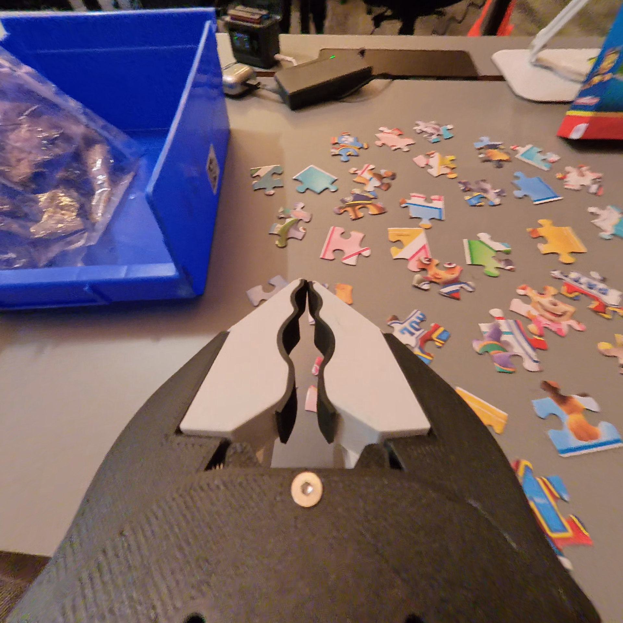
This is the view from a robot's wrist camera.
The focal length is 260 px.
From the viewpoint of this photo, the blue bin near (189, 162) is 18.5 cm away.
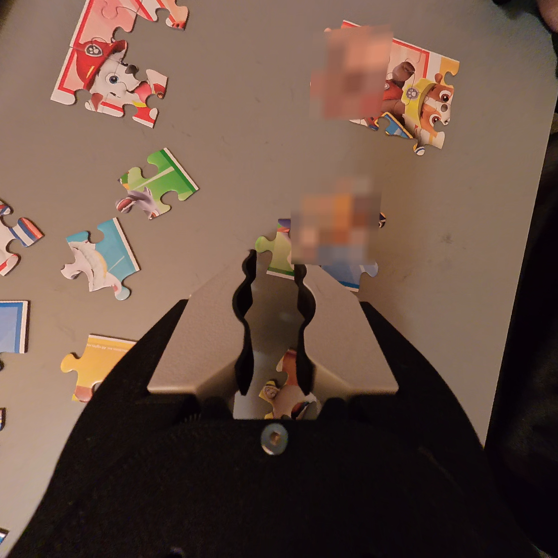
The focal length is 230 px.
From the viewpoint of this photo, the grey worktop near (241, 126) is 16.8 cm away.
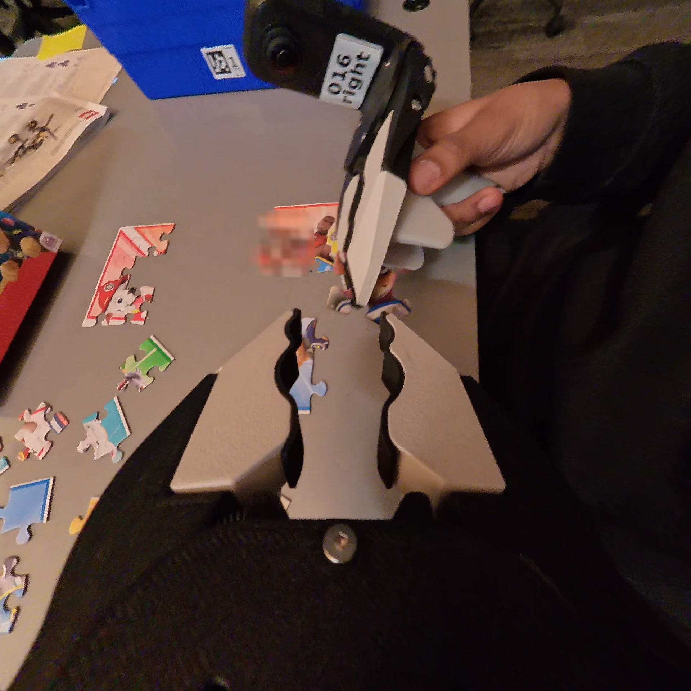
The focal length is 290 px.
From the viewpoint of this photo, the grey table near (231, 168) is 32.1 cm away.
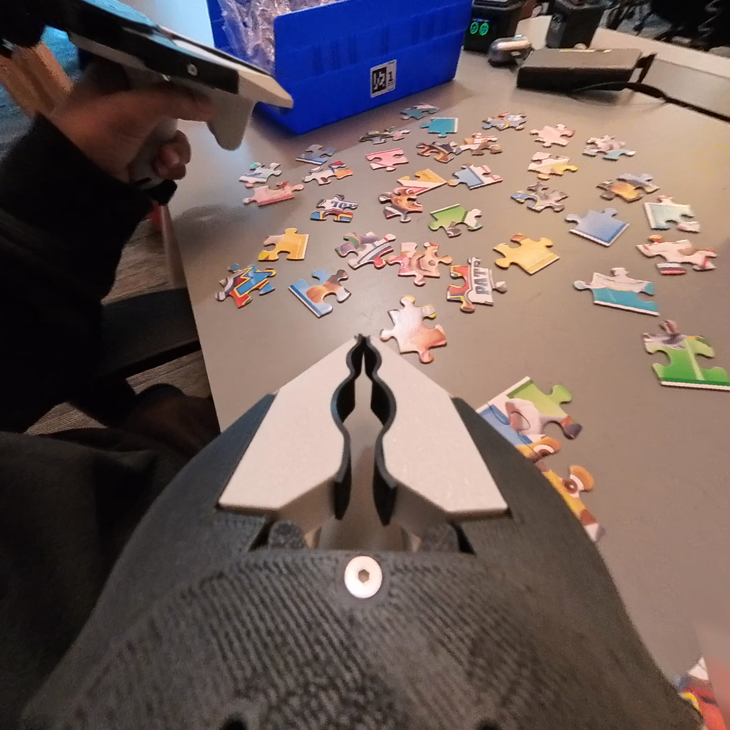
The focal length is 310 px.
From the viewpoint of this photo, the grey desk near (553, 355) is 19.6 cm away.
